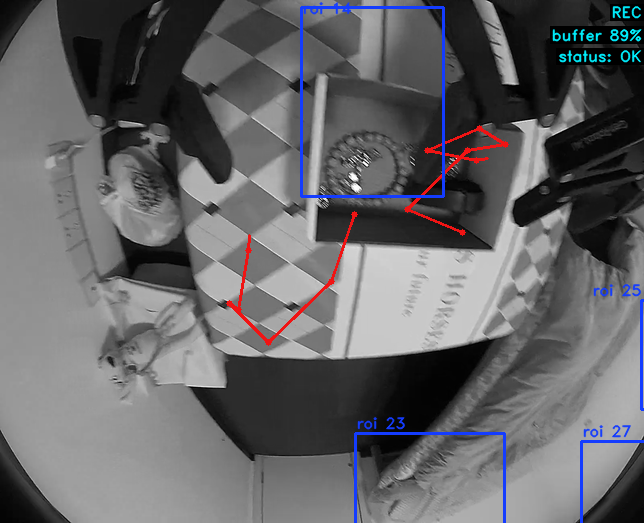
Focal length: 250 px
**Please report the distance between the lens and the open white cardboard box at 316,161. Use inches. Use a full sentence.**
From the look of it, the open white cardboard box at 316,161 is 6.1 inches from the camera.

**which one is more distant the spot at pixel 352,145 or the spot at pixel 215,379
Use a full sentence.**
In this photo, of the spot at pixel 352,145 and the spot at pixel 215,379, the more distant one is the spot at pixel 215,379.

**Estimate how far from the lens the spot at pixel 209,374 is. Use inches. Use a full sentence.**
The camera sees the spot at pixel 209,374 at a depth of 28.0 inches.

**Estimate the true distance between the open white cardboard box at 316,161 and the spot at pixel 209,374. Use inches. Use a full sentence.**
The vector from the open white cardboard box at 316,161 to the spot at pixel 209,374 has a length of 33.0 inches.

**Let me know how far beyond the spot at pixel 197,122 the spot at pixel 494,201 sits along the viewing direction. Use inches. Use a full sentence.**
Along the optical axis, the spot at pixel 494,201 lies beyond the spot at pixel 197,122 by 4.8 inches.

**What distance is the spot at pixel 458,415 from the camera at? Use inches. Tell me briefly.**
The depth of the spot at pixel 458,415 is 23.9 inches.

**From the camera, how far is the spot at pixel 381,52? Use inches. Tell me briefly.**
The depth of the spot at pixel 381,52 is 6.9 inches.

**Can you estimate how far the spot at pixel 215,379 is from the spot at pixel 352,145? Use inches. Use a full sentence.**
The distance separating the spot at pixel 352,145 and the spot at pixel 215,379 is roughly 33.5 inches.

